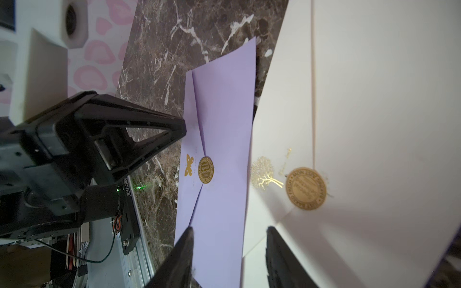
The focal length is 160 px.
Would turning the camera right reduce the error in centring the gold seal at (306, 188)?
yes

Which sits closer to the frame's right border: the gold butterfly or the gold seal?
the gold seal

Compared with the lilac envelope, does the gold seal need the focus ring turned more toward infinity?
no

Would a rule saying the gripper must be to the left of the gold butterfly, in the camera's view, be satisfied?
no

